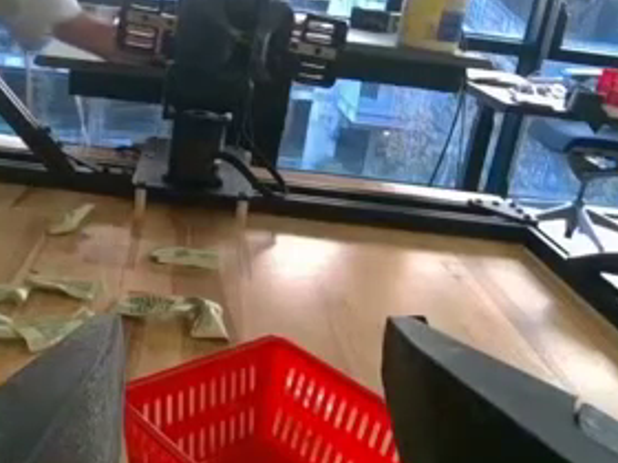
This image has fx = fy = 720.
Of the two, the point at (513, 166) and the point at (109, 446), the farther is the point at (513, 166).
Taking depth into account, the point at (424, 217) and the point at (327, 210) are 11 centimetres apart.
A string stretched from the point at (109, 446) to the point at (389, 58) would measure 122 centimetres.
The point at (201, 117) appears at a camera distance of 73 centimetres.
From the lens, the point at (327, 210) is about 79 centimetres away.
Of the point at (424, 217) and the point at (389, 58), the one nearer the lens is the point at (424, 217).
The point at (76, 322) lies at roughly 48 centimetres from the camera.
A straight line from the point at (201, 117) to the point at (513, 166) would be 293 centimetres long.
